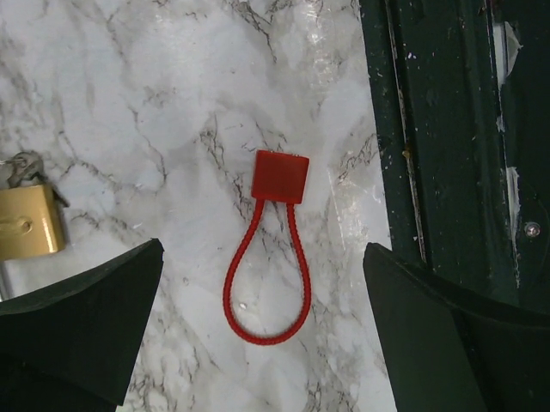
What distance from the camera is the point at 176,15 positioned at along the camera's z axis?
0.212 meters

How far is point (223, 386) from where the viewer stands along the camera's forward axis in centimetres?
25.3

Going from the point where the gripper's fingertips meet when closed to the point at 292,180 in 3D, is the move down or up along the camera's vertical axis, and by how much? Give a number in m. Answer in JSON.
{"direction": "up", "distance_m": 0.037}

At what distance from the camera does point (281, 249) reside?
23.9 cm

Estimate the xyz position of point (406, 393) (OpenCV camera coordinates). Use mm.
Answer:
(40, 58, 104)

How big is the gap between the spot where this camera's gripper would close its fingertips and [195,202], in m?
0.099

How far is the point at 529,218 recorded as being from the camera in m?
0.245

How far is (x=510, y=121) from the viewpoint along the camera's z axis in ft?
0.762

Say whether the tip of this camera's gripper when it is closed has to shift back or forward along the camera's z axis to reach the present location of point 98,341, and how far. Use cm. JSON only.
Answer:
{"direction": "back", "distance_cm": 5.2}

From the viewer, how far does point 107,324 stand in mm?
103

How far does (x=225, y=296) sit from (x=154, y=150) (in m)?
0.110

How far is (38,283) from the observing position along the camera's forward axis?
0.233m

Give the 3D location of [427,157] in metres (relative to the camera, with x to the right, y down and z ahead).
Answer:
(0.107, -0.037, 0.238)

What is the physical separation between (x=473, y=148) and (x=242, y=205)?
0.552 ft

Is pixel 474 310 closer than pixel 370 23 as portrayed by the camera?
Yes

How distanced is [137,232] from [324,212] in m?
0.130

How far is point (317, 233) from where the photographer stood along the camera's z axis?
0.239m

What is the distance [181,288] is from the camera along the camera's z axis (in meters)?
0.239

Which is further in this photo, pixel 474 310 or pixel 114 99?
pixel 114 99

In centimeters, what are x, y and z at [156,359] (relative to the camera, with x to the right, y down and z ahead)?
(-8.9, 11.0, 24.7)

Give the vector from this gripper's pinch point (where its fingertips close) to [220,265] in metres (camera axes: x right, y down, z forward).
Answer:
(-0.034, 0.021, 0.089)

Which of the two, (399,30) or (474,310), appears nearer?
(474,310)

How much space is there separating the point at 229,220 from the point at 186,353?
10.5cm

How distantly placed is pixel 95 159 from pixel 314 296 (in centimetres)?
17.8

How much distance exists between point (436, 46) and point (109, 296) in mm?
243
